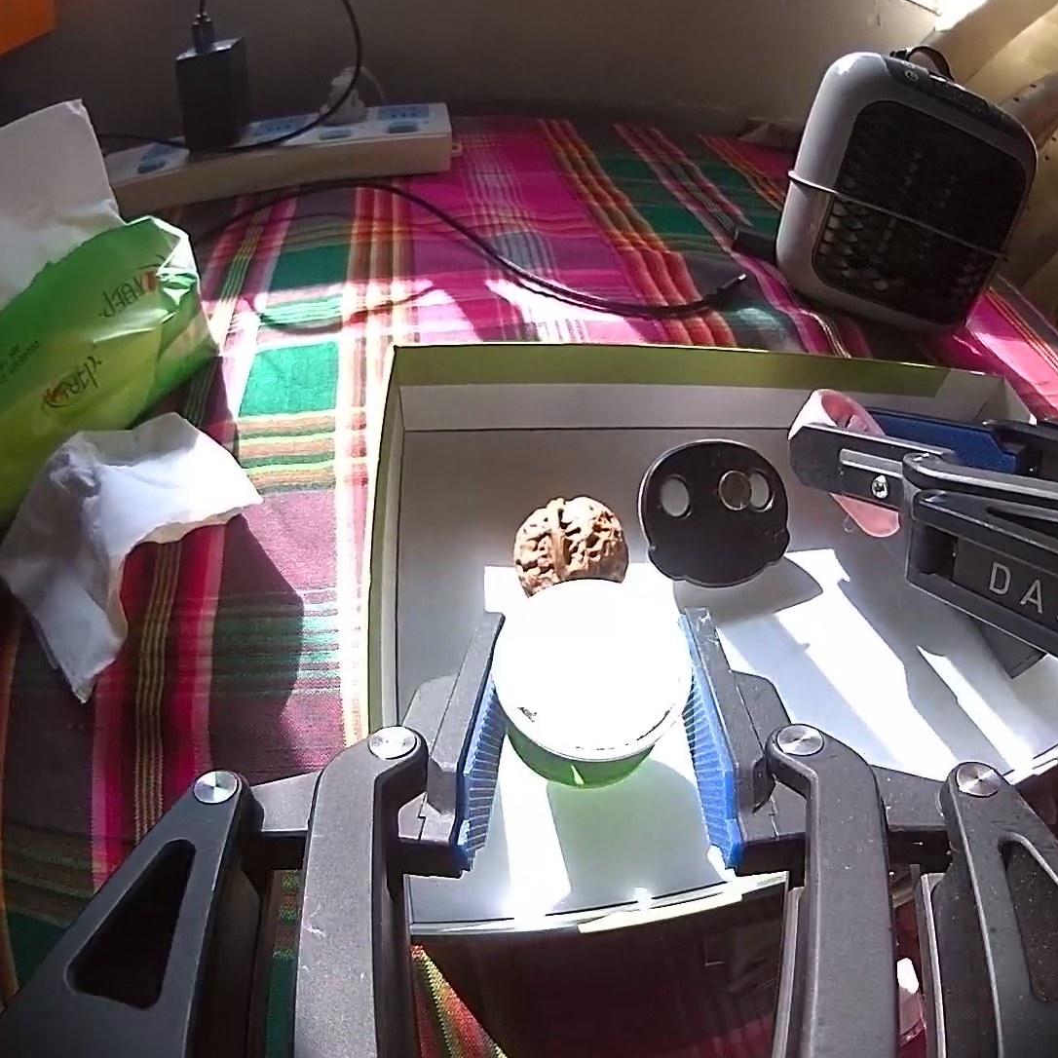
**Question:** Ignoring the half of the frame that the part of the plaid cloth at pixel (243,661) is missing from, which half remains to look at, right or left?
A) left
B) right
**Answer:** A

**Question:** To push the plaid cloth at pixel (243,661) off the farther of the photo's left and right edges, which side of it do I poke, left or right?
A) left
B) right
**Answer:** A

